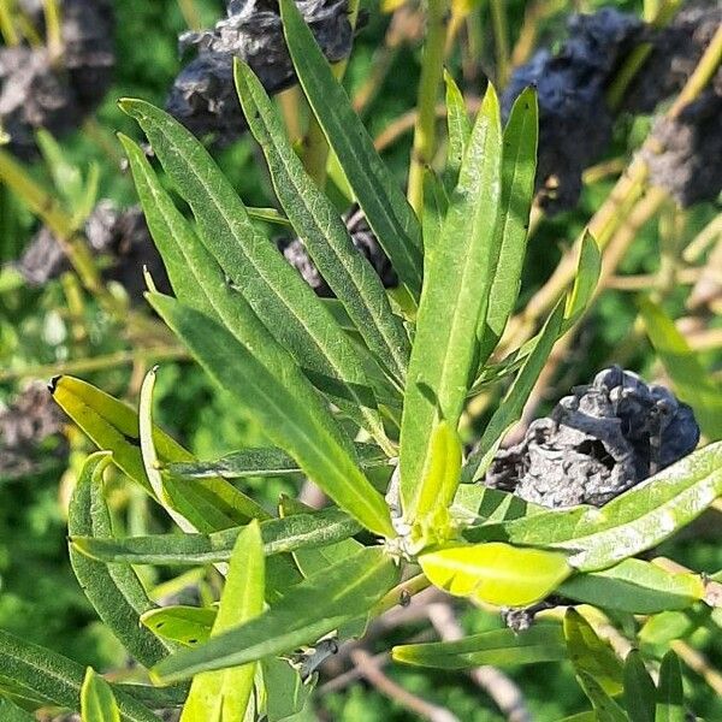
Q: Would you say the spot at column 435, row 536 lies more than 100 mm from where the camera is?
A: yes
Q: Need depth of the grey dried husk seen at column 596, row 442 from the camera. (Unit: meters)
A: 0.241 m
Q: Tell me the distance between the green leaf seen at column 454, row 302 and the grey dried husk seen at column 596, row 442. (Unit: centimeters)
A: 4.8 cm
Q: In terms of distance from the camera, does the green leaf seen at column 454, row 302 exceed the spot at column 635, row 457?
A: no
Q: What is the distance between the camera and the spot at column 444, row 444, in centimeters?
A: 19.9 cm
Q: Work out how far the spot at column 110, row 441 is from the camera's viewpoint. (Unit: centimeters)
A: 23.0 cm
